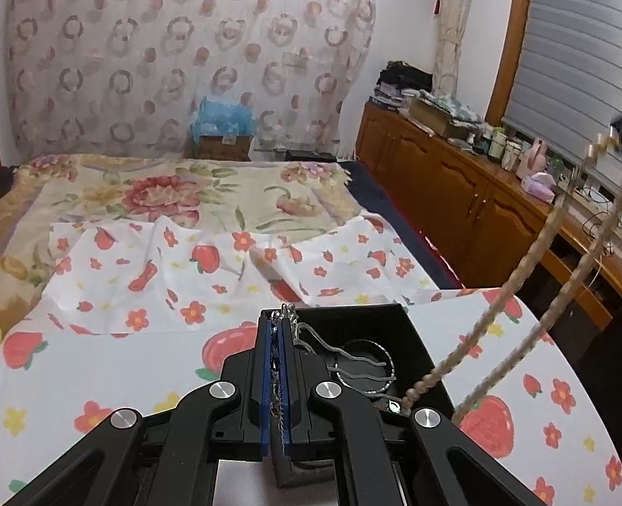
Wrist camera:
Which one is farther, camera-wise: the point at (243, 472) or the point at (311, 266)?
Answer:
the point at (311, 266)
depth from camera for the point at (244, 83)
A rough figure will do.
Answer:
about 171 cm
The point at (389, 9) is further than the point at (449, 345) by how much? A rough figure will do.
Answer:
about 132 cm
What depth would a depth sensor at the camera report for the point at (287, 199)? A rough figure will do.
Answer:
about 111 cm
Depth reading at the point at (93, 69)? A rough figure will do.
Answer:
about 125 cm
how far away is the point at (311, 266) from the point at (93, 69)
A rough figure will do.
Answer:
about 168 cm
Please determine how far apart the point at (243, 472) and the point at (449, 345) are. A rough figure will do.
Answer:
about 26 cm
